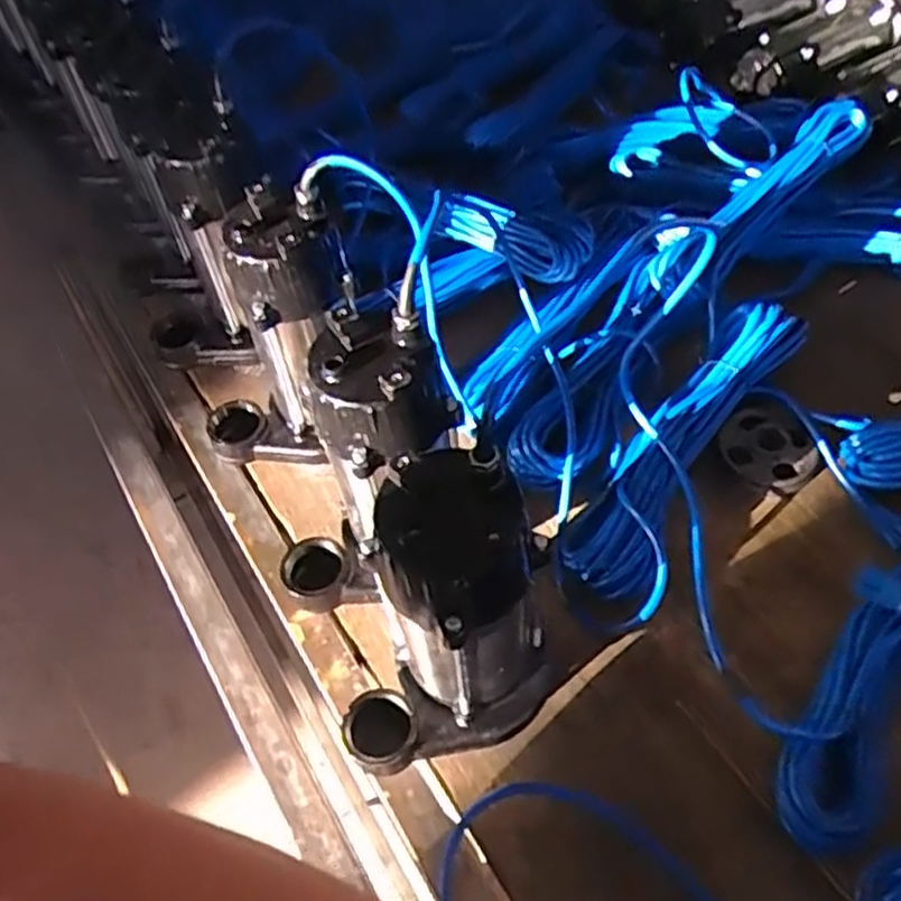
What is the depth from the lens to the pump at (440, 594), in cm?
51.5
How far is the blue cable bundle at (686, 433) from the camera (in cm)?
73.4
